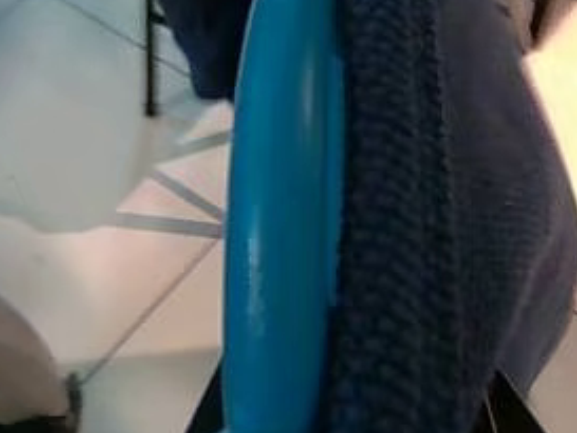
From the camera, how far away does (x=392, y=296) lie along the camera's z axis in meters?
0.066

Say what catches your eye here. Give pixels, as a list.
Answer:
- hanger (280, 191)

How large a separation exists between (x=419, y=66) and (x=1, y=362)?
54.1 centimetres

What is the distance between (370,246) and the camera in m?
0.067

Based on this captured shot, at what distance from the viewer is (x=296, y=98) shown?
0.070m

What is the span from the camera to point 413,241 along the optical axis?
0.068 meters

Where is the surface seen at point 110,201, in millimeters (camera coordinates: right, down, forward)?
(-242, -20, 1151)

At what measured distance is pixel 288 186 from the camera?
0.067 m

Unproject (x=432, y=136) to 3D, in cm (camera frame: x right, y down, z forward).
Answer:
(1.2, -0.7, 7.2)

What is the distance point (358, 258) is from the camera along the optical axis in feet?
0.219

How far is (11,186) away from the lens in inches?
46.10

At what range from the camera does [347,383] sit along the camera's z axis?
0.217 ft
